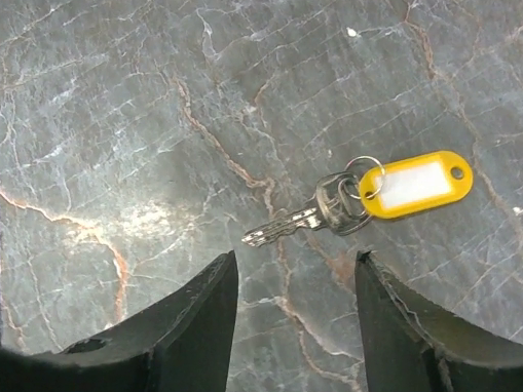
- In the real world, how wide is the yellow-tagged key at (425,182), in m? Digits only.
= 0.022
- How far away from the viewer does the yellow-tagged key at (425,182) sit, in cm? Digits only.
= 18.0
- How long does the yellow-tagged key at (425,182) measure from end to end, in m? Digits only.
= 0.049
